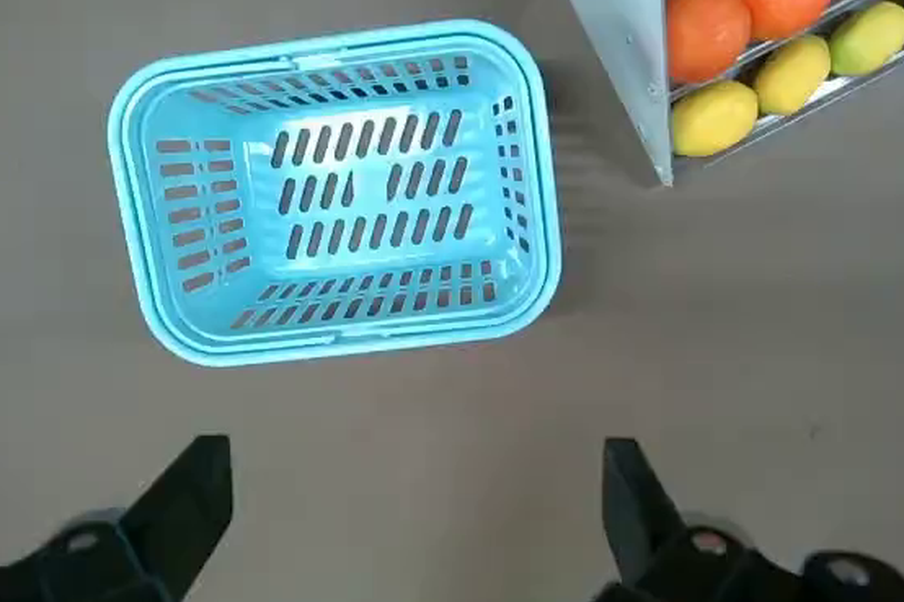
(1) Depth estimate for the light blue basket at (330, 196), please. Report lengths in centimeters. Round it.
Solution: 64 centimeters
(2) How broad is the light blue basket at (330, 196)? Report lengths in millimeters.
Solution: 319 millimeters
